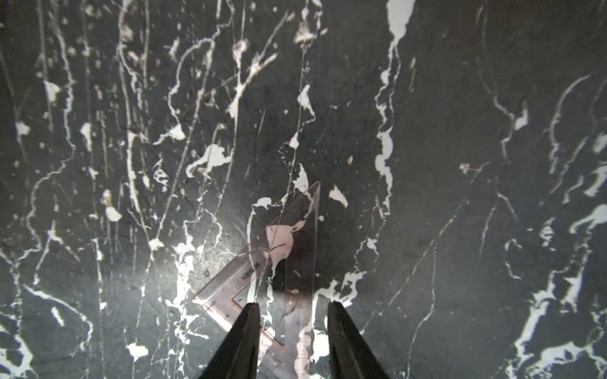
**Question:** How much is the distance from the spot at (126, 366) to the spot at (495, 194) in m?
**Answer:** 0.222 m

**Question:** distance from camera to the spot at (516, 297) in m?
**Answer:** 0.119 m

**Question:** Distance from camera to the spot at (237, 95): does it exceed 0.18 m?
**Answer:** Nope

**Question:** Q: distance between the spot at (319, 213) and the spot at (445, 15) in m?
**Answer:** 0.096 m

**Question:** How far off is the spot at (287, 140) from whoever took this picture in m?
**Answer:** 0.099 m

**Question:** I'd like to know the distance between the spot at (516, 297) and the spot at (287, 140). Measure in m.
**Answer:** 0.151 m

